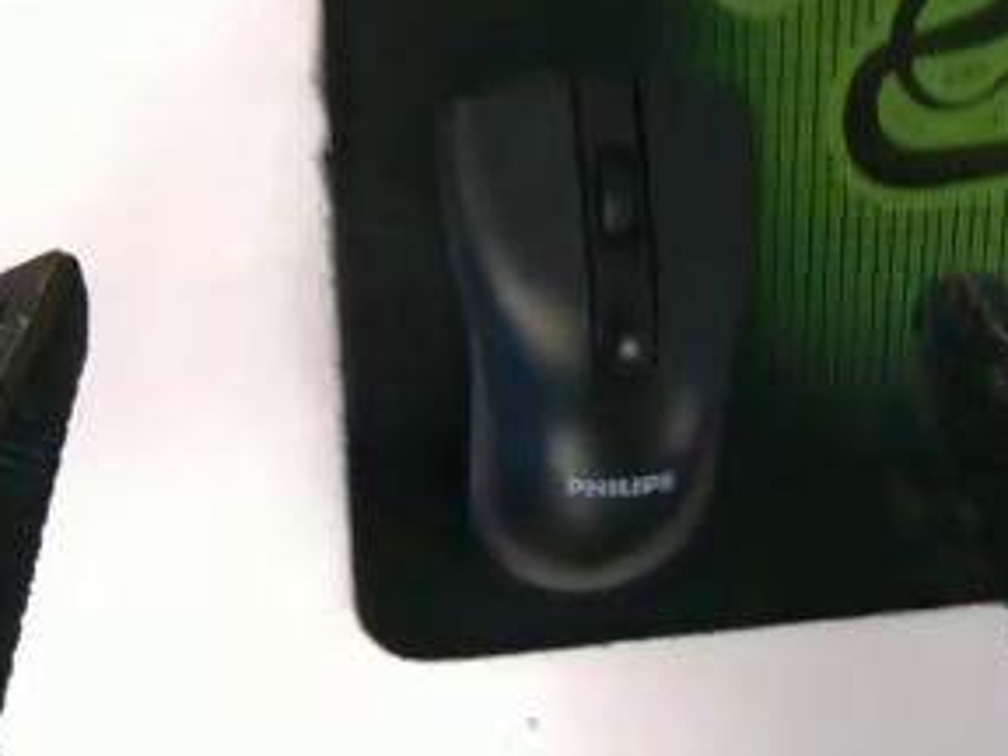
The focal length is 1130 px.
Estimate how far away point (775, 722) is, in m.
0.27
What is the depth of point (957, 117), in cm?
23.3
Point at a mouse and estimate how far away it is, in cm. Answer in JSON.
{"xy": [600, 190], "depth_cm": 22.3}
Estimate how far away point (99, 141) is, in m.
0.22
